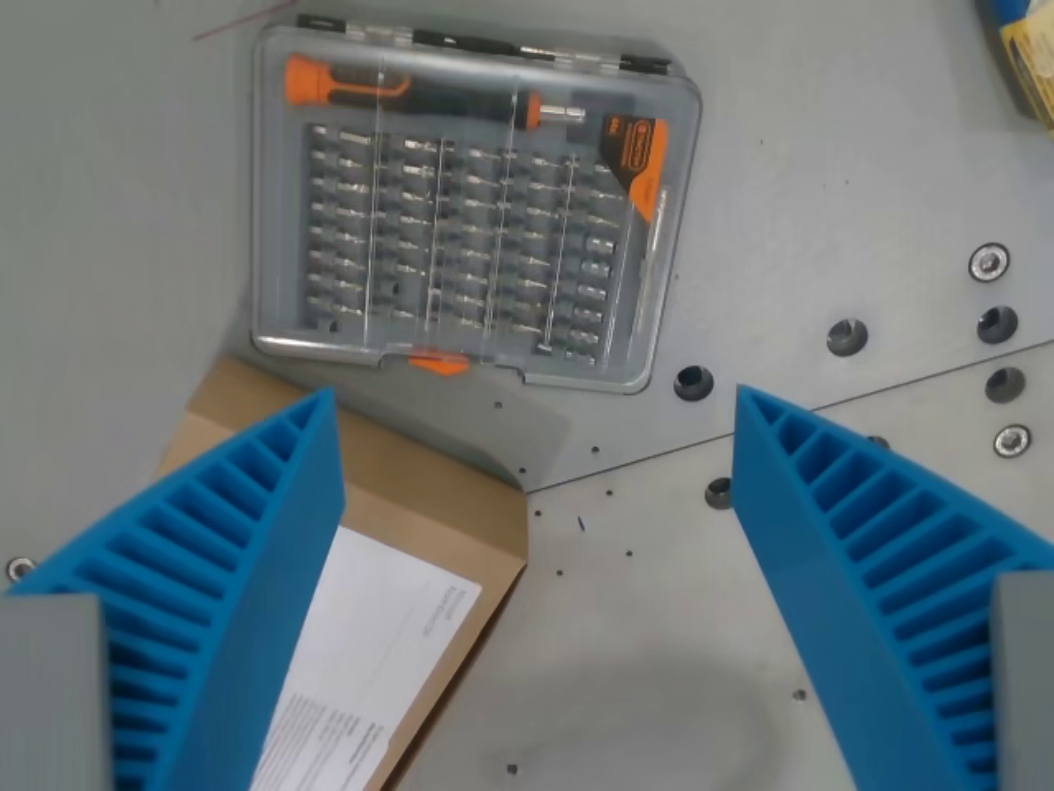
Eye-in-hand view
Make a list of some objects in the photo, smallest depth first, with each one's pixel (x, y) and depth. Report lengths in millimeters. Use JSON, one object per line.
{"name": "screwdriver bit set case", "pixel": [443, 203], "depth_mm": 401}
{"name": "brown cardboard box", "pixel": [404, 495], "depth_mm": 417}

